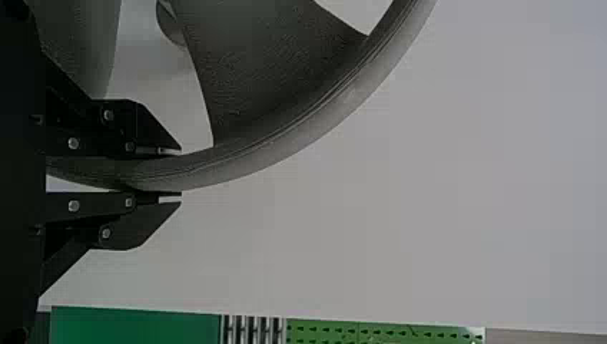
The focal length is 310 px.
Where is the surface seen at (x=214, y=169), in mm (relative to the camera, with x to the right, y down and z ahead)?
(-36, -2, 123)

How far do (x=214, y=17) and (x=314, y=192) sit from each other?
21.9 cm

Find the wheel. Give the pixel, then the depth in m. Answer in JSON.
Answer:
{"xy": [285, 142], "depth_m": 0.119}

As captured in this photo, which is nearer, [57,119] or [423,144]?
[57,119]

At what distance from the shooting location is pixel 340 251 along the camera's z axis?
13.03 inches

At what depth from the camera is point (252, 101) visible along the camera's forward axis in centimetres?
14.3

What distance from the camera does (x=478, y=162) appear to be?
1.080 ft

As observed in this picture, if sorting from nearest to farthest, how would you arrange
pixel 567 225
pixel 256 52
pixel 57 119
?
1. pixel 57 119
2. pixel 256 52
3. pixel 567 225

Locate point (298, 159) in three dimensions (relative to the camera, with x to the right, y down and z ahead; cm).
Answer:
(-0.7, -1.6, 33.2)

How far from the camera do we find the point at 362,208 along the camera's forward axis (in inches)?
13.02

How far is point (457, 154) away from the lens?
1.082ft

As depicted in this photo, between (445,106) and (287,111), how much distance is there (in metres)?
0.268

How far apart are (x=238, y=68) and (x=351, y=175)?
211 mm

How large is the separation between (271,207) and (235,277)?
0.279 ft

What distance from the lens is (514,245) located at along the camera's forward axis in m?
0.329

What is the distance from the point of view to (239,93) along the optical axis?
143mm

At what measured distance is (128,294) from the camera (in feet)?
1.094

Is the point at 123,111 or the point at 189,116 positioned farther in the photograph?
the point at 189,116
